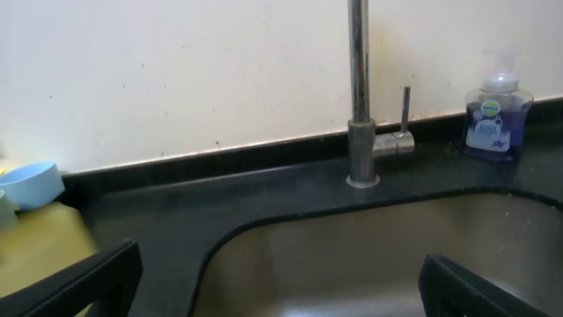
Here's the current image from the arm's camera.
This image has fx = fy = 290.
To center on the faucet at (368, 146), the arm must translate right.
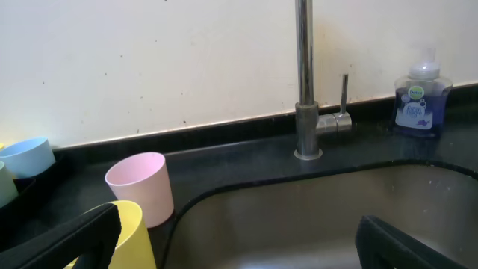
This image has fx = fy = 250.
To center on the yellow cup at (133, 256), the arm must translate left.
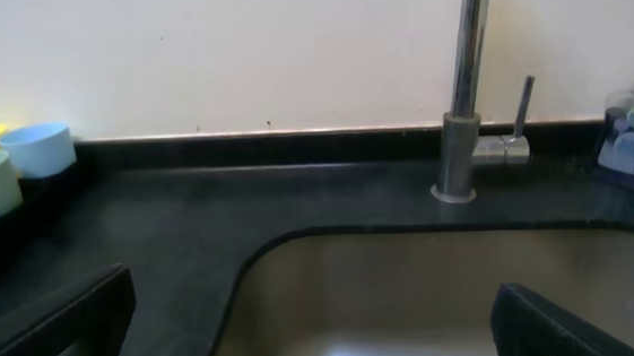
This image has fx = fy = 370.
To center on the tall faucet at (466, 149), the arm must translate right.
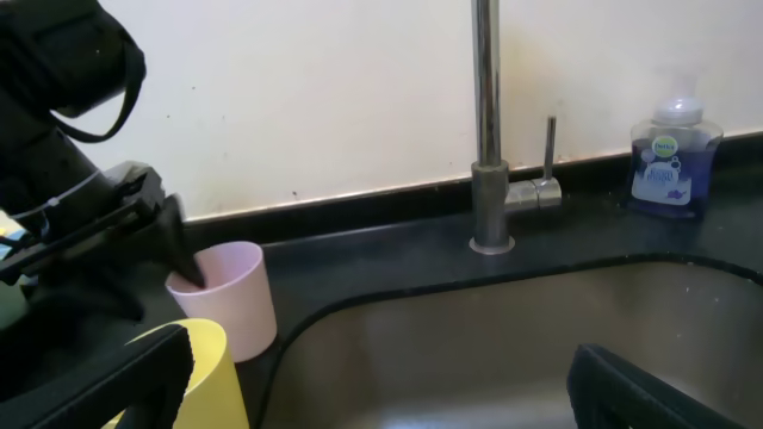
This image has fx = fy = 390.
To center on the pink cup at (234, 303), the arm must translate left.
